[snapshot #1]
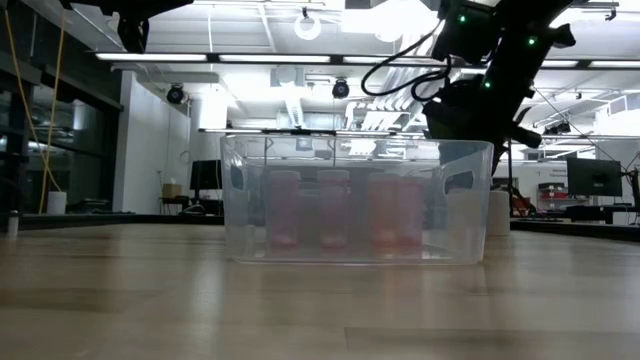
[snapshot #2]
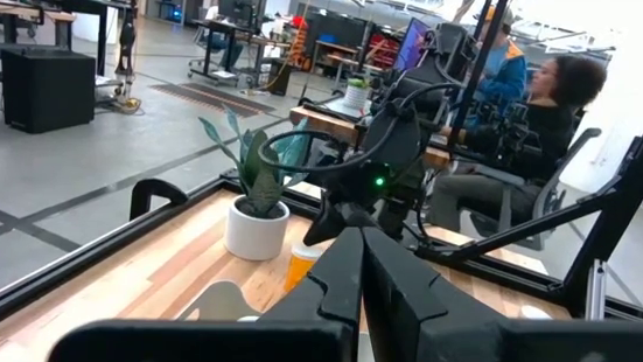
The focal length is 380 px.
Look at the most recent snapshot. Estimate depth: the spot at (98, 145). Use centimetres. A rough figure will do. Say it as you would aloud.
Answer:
three hundred ten centimetres
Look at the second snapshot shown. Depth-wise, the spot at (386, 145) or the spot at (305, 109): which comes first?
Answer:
the spot at (386, 145)
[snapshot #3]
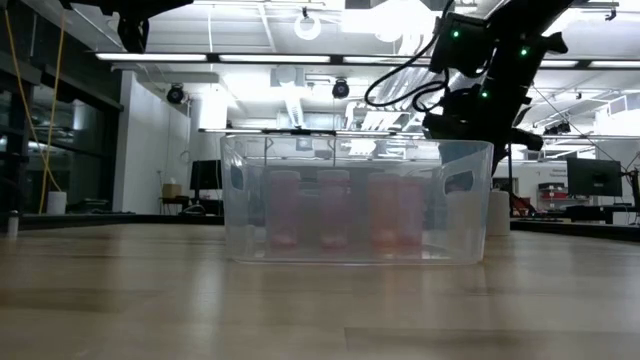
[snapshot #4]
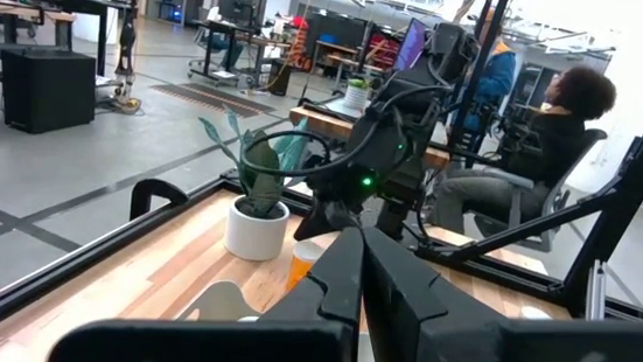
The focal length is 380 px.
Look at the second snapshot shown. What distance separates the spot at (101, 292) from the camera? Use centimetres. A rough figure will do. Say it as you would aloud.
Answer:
forty-eight centimetres
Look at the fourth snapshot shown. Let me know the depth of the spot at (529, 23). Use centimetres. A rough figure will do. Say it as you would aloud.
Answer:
four hundred forty-six centimetres
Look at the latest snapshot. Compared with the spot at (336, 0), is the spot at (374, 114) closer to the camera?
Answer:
yes
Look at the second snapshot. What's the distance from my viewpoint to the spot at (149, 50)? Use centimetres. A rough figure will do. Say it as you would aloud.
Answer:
five hundred seventy-nine centimetres
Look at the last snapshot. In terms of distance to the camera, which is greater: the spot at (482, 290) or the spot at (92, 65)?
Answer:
the spot at (92, 65)
